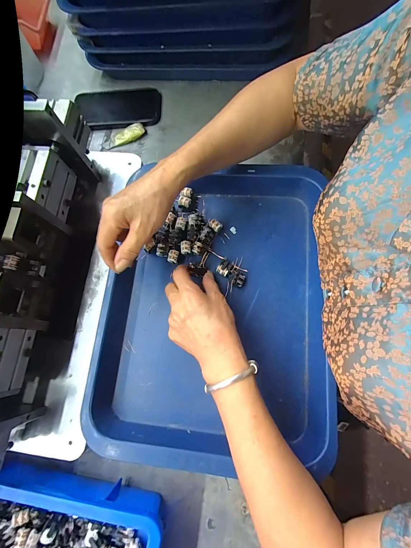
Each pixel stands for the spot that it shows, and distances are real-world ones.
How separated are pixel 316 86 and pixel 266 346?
0.29 meters

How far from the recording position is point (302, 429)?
31.4cm

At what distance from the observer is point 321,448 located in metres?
0.28

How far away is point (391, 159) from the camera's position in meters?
0.18

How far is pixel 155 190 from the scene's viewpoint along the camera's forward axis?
265mm

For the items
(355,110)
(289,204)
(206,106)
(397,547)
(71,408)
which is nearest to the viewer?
(397,547)

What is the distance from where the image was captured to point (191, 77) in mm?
490

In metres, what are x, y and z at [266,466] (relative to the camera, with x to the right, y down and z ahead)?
(0.052, 0.163, 0.218)

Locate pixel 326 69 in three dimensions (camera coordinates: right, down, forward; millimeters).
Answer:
(116, -196, 246)

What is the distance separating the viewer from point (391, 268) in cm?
18.7

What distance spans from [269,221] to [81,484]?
428 mm

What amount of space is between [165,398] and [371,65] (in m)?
0.40

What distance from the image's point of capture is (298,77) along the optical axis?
10.98 inches

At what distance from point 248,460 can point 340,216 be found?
0.23 m

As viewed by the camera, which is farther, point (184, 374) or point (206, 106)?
point (206, 106)

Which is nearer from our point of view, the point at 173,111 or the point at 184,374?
the point at 184,374

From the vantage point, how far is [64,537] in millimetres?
302

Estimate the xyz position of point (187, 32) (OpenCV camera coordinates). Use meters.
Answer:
(-0.029, -0.384, 0.408)

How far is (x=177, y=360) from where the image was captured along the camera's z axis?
34.8cm

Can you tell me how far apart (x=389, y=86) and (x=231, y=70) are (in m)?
0.36

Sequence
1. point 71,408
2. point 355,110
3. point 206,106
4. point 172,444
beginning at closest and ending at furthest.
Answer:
1. point 355,110
2. point 172,444
3. point 71,408
4. point 206,106

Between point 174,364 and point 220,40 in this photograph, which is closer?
point 174,364

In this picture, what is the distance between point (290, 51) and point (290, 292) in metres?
0.42
